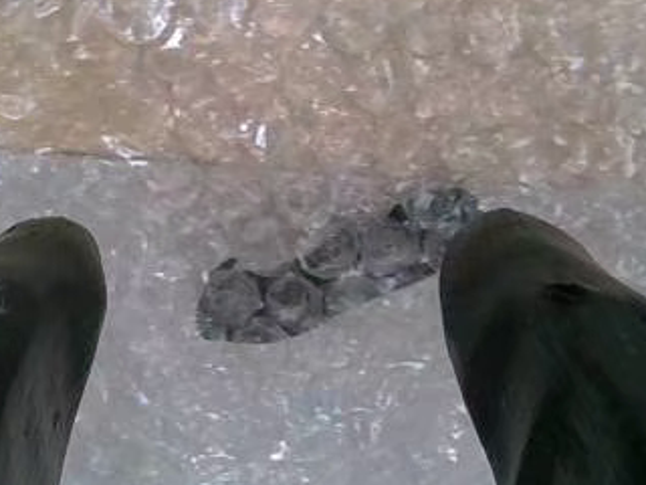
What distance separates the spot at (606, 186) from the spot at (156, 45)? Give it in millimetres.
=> 81
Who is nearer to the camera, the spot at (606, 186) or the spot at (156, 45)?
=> spot at (156, 45)
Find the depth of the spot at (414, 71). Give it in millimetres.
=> 134
